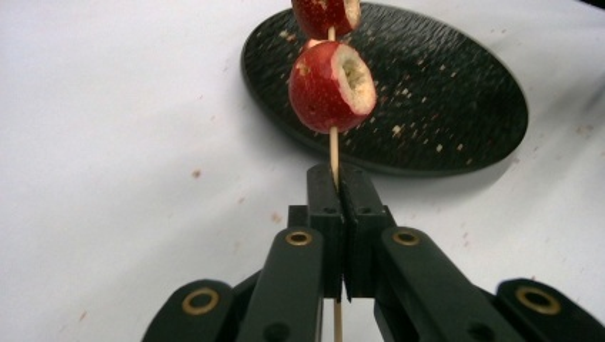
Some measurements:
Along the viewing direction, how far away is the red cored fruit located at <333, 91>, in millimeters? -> 84
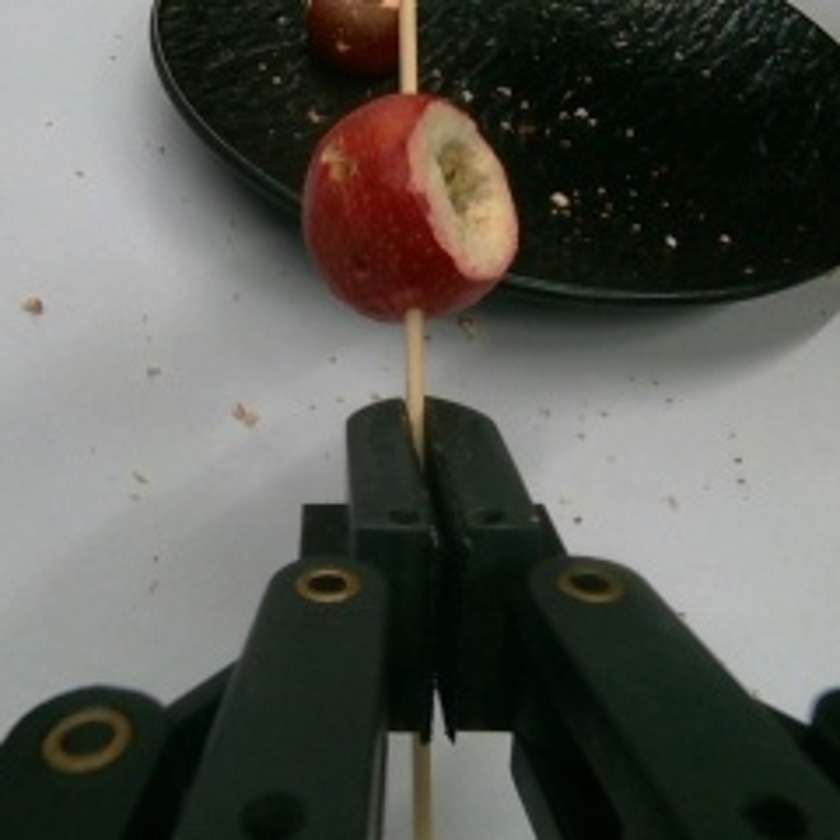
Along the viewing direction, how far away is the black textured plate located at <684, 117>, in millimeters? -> 225
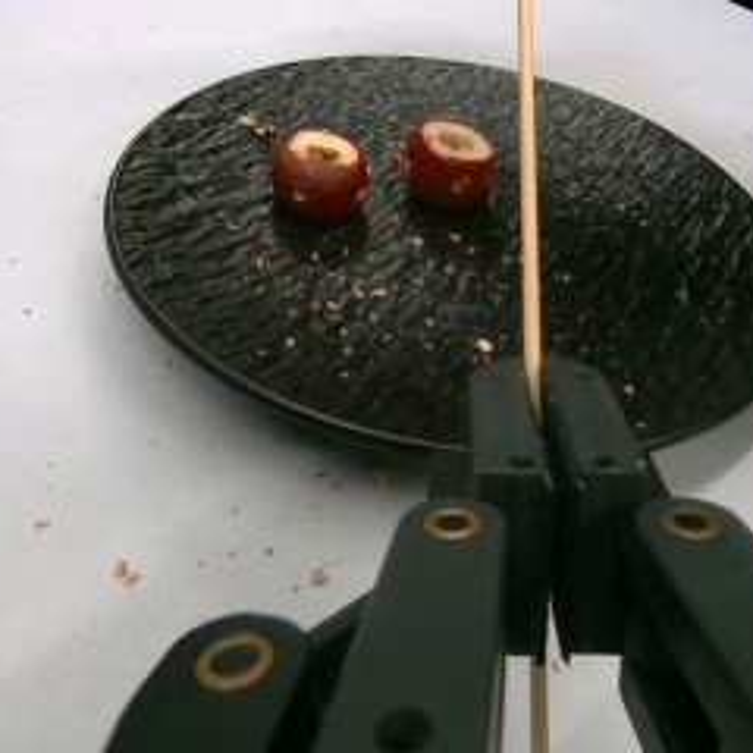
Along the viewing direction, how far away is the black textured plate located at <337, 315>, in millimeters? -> 182
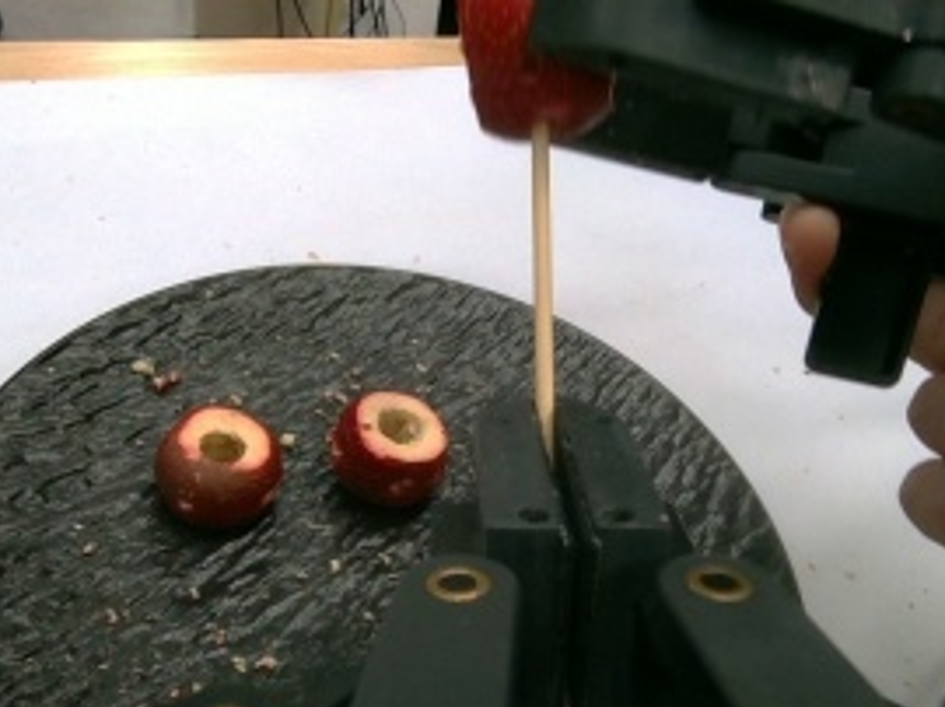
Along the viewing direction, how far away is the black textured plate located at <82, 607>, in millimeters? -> 159
